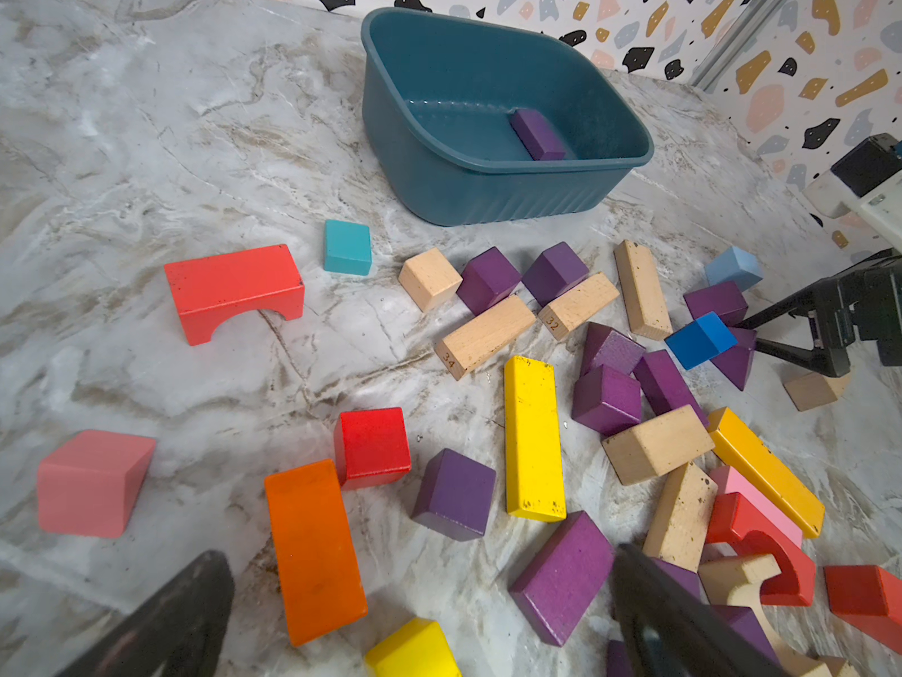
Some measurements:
If I want to set a napkin beside the light blue block at (346, 236) on the side facing the purple bar at (557, 586), which side of the light blue block at (346, 236) is that in the image, right or left? Format: JSON
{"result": "right"}
If this photo were converted to a disparity image with closer points shown lighter, which would be darker, the orange block at (324, 598) or the light blue block at (346, 236)? Format: JSON
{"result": "the light blue block"}
A rope from the camera is just long enough to reach the orange block at (324, 598). Would it reach the light blue block at (346, 236) too? Format: JSON
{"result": "no"}
From the wrist camera's view, if the gripper slides right, is it moving toward or away from the light blue block at (346, 236)? Format: JSON
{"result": "away from"}
